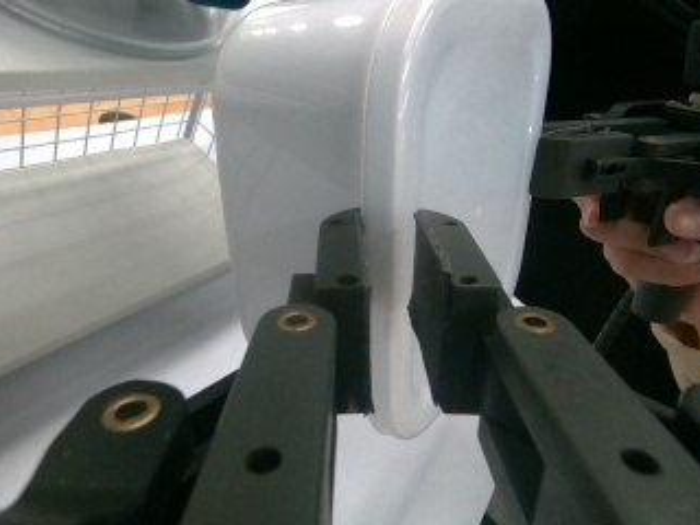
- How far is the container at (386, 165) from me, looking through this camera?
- 10.9 cm, roughly.
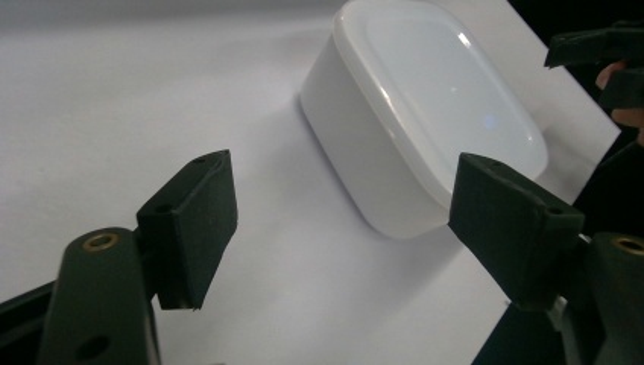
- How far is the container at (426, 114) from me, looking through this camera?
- 15.3 cm, roughly.
